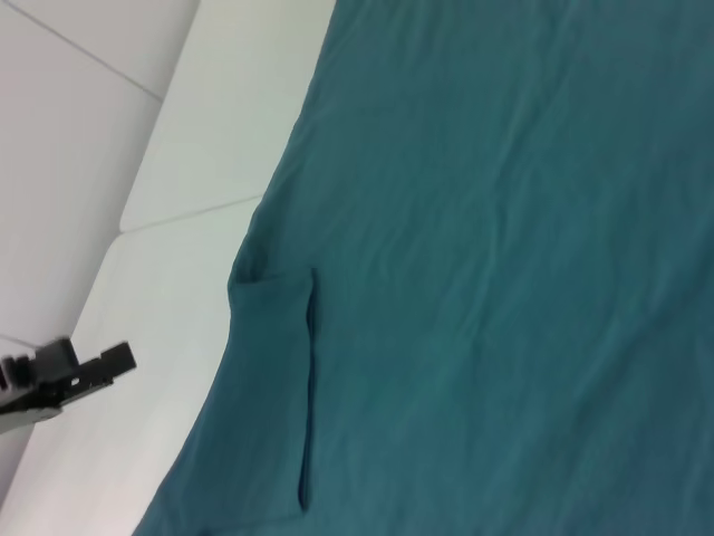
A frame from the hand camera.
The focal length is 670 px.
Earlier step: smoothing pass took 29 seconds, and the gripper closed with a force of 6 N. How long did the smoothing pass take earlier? The smoothing pass took 29 seconds.
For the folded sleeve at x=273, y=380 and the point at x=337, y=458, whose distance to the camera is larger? The folded sleeve at x=273, y=380
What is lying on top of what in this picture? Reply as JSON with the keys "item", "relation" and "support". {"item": "teal fabric", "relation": "on", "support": "white surface"}
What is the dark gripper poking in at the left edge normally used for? Grasping and moving things
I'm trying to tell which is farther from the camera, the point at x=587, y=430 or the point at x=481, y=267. The point at x=481, y=267
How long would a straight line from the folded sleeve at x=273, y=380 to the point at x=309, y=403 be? 47 mm
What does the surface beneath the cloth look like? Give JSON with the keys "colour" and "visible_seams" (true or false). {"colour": "white", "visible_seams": true}
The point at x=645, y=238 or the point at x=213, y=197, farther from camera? The point at x=213, y=197
